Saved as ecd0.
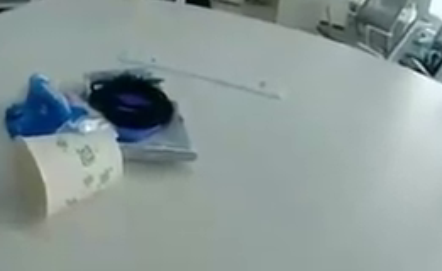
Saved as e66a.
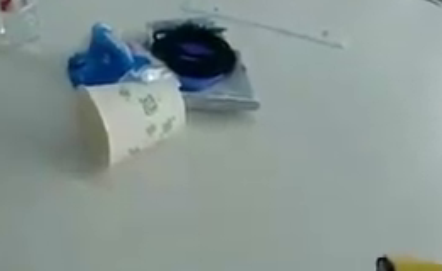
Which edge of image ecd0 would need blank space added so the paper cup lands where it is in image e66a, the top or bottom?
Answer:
bottom
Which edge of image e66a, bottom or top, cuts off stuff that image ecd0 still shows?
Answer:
top
